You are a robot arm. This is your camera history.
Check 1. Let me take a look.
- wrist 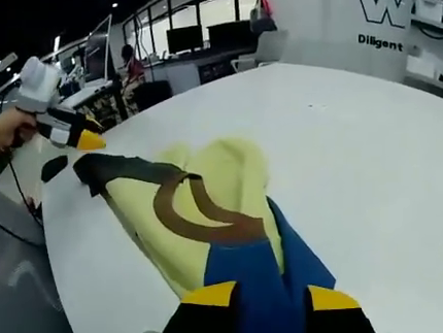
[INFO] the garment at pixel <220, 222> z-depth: 7 in
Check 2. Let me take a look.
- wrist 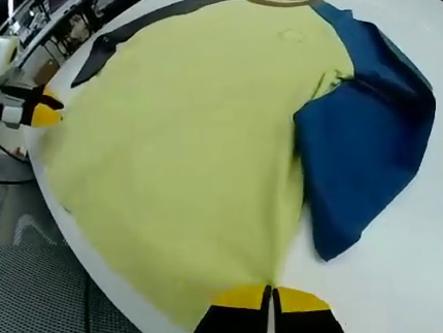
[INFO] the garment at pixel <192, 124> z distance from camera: 7 in
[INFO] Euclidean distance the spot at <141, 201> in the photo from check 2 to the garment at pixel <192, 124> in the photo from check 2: 3 in
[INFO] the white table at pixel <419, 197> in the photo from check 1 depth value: 7 in
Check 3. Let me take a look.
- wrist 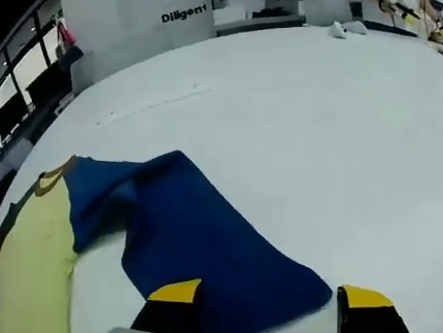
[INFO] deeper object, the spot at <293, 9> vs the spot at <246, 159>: The spot at <293, 9>
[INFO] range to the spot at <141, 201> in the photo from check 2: 6 in
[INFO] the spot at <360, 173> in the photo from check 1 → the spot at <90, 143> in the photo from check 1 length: 16 in
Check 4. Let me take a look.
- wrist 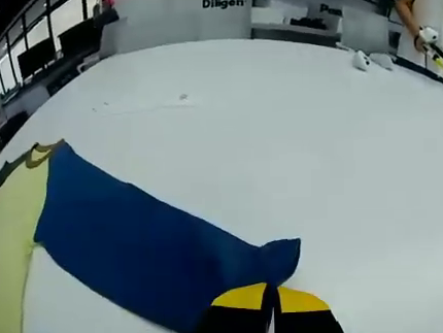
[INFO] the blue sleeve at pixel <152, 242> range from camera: 7 in
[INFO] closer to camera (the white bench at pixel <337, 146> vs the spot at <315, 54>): The white bench at pixel <337, 146>
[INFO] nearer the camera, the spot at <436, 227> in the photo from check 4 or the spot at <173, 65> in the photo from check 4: The spot at <436, 227> in the photo from check 4
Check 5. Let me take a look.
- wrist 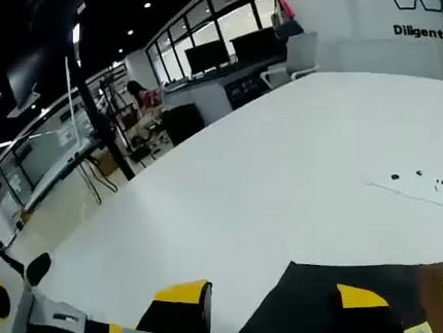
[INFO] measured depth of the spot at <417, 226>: 5 in
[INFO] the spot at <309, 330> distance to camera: 4 in
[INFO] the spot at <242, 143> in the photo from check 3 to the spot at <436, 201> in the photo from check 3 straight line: 8 in
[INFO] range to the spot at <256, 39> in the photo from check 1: 92 in
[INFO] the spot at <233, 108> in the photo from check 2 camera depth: 7 in
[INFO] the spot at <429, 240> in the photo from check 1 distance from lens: 6 in
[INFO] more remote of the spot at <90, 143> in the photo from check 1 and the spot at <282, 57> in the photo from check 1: The spot at <282, 57> in the photo from check 1
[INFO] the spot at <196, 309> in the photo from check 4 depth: 5 in
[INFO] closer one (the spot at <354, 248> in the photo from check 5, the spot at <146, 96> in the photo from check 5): The spot at <354, 248> in the photo from check 5
